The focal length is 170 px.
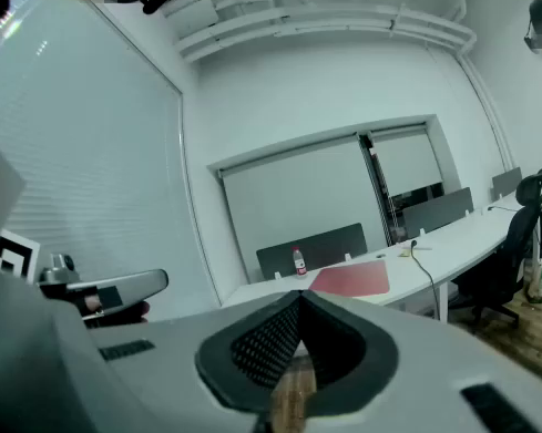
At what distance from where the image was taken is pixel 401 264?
732mm

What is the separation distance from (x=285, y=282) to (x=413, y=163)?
1.605 meters

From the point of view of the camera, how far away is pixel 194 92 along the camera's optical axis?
134.4 centimetres

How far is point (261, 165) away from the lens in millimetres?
1433

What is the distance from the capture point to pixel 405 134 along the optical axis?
3.950 feet

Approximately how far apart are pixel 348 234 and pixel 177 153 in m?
1.334

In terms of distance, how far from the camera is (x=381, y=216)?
1225 mm

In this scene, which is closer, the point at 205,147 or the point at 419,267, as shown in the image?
the point at 419,267

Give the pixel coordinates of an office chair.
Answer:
[515,228]

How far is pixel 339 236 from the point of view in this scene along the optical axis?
1.115 metres

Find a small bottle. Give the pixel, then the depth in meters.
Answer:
[300, 261], 1.065 meters

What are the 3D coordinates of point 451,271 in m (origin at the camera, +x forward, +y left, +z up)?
(0.444, -0.756, -0.257)

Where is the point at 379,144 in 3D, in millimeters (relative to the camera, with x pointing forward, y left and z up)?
(1267, -1003, 683)

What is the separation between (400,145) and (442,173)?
55.0 centimetres

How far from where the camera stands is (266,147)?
1.294 meters

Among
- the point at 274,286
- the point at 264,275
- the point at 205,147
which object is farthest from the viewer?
the point at 205,147

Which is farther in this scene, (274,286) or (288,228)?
(288,228)

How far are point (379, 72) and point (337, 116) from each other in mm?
761

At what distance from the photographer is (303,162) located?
53.55 inches
